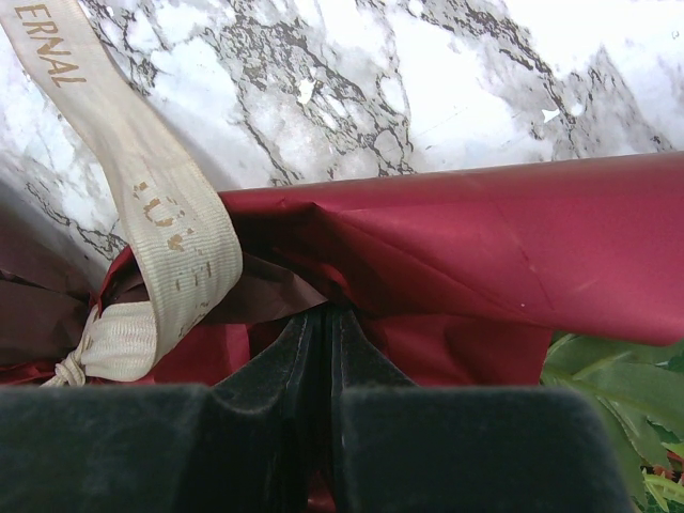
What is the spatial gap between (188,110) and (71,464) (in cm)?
14.3

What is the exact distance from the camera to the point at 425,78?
0.480ft

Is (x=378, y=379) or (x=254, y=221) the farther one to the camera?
(x=254, y=221)

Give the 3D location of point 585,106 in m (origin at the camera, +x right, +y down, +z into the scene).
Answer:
(0.085, -0.054, 0.146)

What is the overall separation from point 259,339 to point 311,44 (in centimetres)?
10.3

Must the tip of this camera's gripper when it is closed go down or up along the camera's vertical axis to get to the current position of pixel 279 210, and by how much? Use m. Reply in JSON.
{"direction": "up", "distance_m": 0.033}

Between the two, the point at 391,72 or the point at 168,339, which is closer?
the point at 168,339

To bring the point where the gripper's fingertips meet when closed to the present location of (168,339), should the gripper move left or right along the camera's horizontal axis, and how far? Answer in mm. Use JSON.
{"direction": "left", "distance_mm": 39}

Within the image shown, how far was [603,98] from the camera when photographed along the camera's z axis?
146mm

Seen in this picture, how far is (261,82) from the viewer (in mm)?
148

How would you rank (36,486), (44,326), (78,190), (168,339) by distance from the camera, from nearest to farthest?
(36,486) < (168,339) < (44,326) < (78,190)

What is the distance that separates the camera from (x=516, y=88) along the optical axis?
0.479ft

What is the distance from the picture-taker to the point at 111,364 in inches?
4.76

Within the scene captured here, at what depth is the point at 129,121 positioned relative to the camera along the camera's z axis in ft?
0.452

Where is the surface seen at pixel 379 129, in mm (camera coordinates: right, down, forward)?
(12, -46, 149)

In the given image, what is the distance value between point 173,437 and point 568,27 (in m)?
0.171

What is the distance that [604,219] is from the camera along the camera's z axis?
0.306ft

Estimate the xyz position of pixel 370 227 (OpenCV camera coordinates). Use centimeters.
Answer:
(0.6, -0.8, 10.7)

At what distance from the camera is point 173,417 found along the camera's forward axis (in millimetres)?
32

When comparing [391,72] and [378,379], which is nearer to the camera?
[378,379]

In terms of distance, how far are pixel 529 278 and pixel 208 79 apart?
4.94 inches

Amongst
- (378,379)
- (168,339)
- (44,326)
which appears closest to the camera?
(378,379)

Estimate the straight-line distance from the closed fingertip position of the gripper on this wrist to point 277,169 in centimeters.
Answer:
5.6

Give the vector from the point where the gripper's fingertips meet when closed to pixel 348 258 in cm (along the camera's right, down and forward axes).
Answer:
(0.7, -2.0, -3.0)

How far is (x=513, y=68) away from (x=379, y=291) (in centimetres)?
9.3

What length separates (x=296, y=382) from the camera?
0.078 m

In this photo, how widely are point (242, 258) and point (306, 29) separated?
0.084 metres
